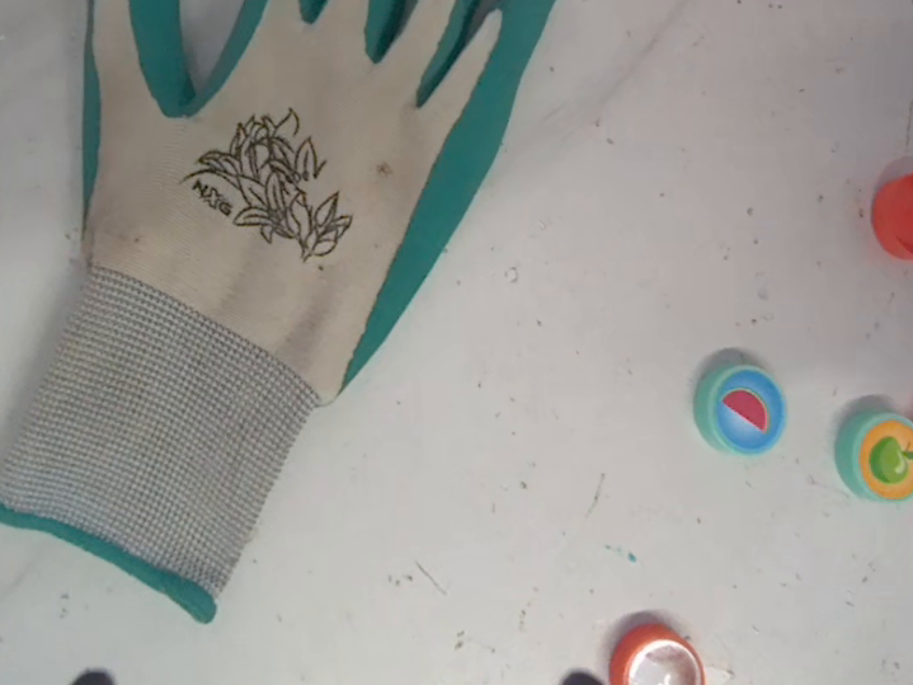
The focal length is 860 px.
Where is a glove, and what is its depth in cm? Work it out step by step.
Position in the image: (279, 189)
Opposite edges: (85, 95), (431, 265)
Size in the image = √((431 − 85)² + (265 − 95)²) = 386 px
Physical size ≈ 10.8 cm
Depth = focal length × physical size / size in the image = 860 × 10.8 / 386 = 24.1 cm
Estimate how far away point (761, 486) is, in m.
0.266
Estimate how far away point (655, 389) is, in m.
0.265
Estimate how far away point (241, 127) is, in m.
0.247
